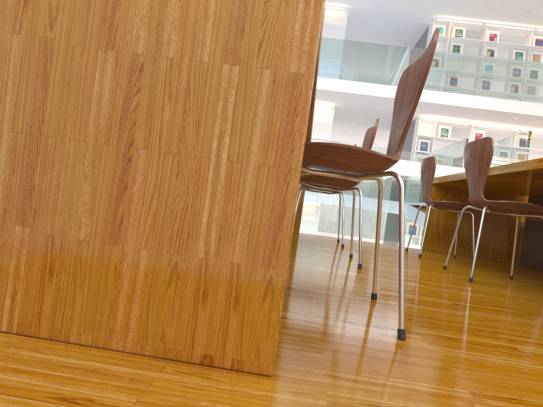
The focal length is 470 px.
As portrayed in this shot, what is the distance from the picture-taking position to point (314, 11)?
694 mm

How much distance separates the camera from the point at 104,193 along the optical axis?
0.72 meters

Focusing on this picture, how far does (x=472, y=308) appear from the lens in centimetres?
151

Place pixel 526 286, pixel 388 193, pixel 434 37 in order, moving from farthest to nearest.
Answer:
pixel 388 193 > pixel 526 286 > pixel 434 37

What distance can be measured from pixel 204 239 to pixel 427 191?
286 centimetres

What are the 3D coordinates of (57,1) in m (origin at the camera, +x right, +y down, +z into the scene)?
(-0.33, -0.31, 0.72)

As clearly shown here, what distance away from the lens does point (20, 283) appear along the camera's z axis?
727 millimetres

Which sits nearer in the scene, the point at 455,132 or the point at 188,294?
the point at 188,294

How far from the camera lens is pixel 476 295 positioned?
5.92 feet

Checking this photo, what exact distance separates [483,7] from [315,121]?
3.77 meters

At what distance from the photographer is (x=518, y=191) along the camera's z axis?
343 centimetres

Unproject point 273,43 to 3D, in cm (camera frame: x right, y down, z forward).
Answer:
(0, -24, 70)

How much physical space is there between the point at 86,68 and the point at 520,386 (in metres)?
0.89

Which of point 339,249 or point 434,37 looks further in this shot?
point 339,249

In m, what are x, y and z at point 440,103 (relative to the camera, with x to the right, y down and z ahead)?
(3.04, -1.80, 8.43)

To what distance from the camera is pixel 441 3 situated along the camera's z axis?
8936 mm

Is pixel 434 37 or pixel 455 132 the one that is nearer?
pixel 434 37

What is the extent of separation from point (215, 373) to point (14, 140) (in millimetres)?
471

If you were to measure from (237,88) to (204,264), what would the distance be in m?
0.27

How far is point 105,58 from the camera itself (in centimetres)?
72

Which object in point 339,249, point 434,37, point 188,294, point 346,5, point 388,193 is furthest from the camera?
point 346,5

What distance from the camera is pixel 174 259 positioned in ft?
2.33

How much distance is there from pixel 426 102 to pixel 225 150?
333 inches
